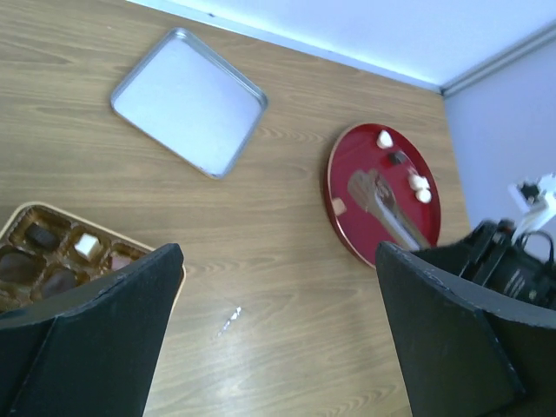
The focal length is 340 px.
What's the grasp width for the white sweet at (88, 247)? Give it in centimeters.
Something like 2.3 centimeters.
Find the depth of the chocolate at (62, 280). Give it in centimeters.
Depth: 35.9 centimeters.
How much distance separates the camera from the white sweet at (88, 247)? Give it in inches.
About 14.5 inches from the camera.
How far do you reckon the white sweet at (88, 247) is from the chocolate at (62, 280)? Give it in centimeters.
approx 4.2 centimeters
